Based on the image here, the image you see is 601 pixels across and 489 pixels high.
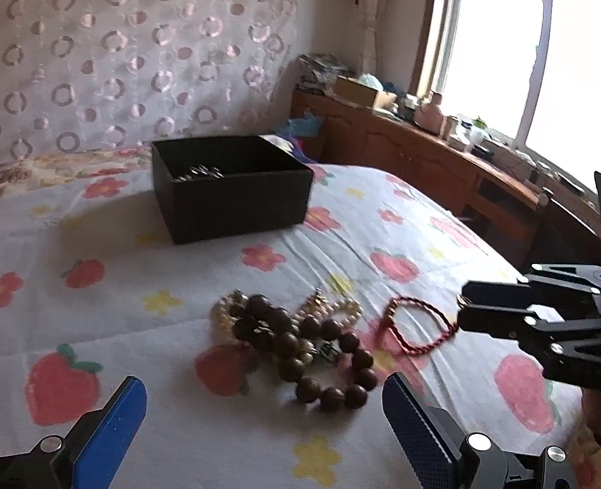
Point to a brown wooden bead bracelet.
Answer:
(307, 353)

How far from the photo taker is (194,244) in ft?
0.82

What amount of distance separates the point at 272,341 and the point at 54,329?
0.460 feet

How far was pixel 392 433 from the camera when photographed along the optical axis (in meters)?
0.14

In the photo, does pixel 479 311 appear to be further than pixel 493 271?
No

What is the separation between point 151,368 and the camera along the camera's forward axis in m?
0.15

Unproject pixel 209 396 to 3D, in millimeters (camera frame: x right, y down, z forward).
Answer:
(-46, 77, 141)

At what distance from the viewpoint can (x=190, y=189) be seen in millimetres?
223

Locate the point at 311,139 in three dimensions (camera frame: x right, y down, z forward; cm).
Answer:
(8.3, -68.0, 194.6)

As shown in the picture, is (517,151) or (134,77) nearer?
(517,151)

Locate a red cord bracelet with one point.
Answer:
[419, 322]

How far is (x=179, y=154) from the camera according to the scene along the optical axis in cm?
31.8

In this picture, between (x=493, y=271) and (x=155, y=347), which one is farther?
(x=493, y=271)

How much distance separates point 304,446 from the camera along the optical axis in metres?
0.13

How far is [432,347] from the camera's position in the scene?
20.3 cm

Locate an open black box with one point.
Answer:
[233,195]

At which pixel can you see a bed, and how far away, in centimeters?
(11,333), 13.2 centimeters

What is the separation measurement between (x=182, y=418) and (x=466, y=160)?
4.771ft

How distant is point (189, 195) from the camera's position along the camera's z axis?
226mm

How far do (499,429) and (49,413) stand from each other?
271 mm

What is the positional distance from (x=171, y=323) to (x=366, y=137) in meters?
1.75
